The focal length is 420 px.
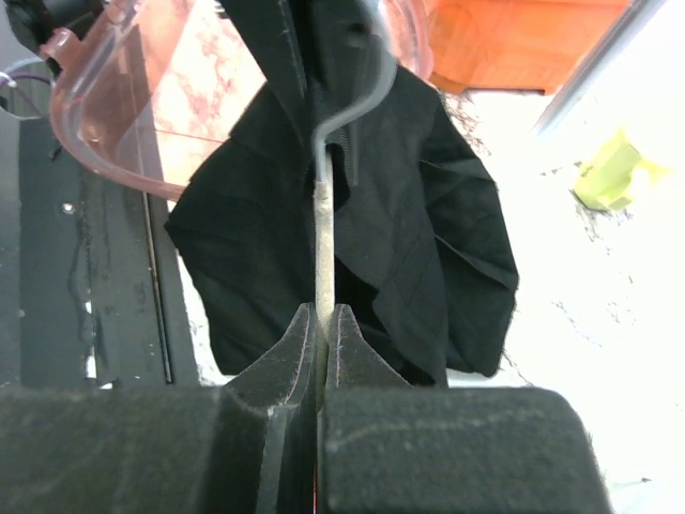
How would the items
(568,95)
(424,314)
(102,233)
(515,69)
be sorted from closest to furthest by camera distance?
(424,314) → (568,95) → (102,233) → (515,69)

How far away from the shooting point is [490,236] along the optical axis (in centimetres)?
38.9

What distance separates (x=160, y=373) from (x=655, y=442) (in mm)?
503

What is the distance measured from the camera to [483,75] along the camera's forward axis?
559 mm

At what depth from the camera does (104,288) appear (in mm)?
423

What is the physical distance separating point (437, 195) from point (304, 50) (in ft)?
0.831

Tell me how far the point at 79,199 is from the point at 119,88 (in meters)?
0.132

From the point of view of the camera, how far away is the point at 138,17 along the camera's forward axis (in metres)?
0.493

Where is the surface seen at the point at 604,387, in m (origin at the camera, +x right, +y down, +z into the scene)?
(0.277, 0.137, 0.444)

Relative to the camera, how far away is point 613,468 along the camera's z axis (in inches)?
16.16

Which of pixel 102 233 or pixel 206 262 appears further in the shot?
pixel 102 233

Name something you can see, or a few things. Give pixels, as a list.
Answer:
- skirt (428, 214)

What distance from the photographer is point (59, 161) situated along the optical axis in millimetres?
473

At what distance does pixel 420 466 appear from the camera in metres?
0.030

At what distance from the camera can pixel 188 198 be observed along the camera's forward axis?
317 millimetres

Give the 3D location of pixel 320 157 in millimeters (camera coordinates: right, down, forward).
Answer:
(-10, -39, 161)

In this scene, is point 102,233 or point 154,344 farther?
point 102,233
